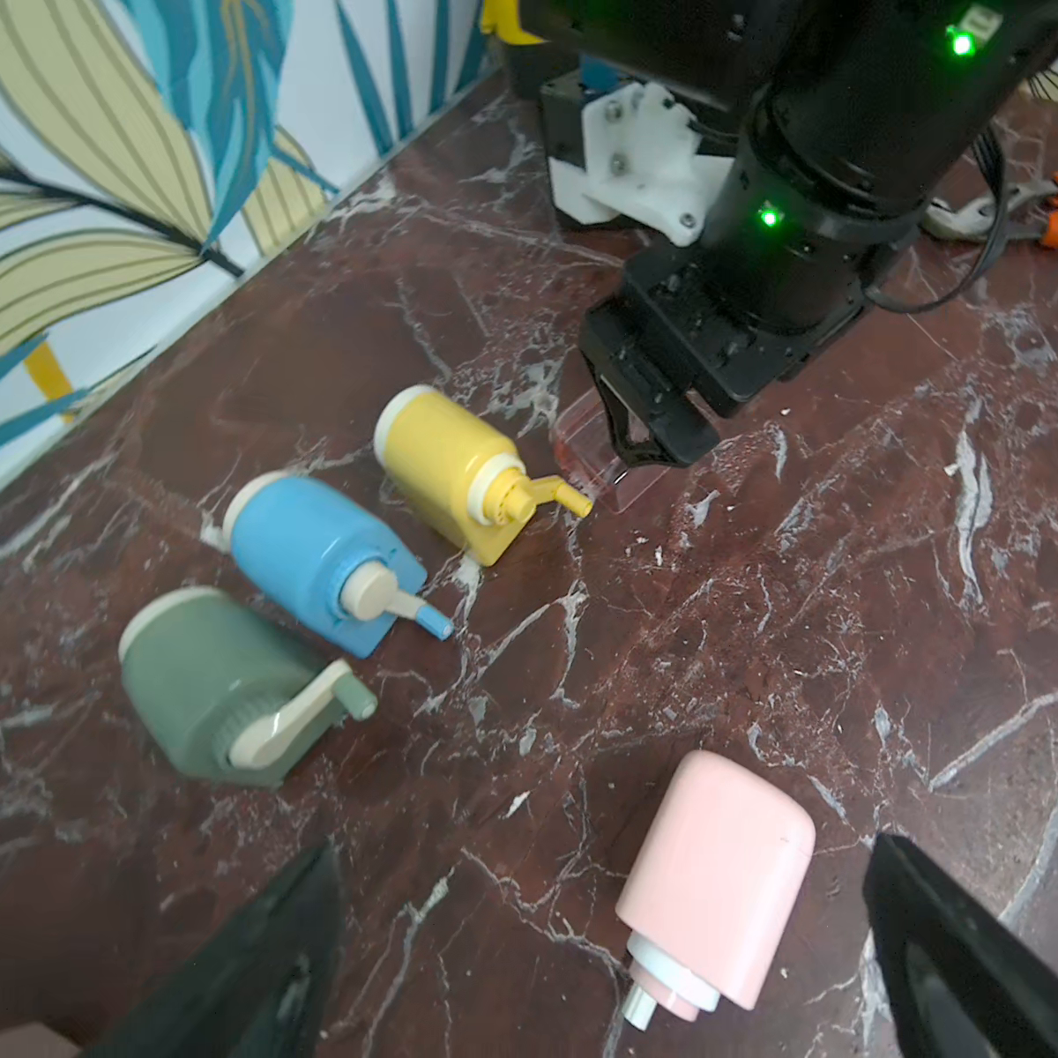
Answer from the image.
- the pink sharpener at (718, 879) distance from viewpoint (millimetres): 207
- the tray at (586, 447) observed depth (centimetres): 38
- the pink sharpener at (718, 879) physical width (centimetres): 5
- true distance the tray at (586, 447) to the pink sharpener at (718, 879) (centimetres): 24
